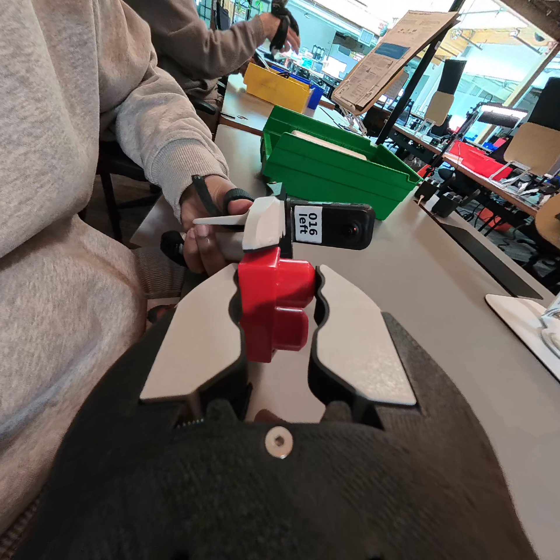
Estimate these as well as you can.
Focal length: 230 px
In this image, the depth of pixel (239, 218) is roughly 142 mm.
As far as I can tell, pixel (543, 242) is 1457 mm from the camera.
Of pixel (478, 173) and pixel (148, 407), nearest the camera position is pixel (148, 407).
The camera sees pixel (426, 42) at a depth of 937 mm.
Pixel (342, 22) has a depth from the camera of 4709 mm.
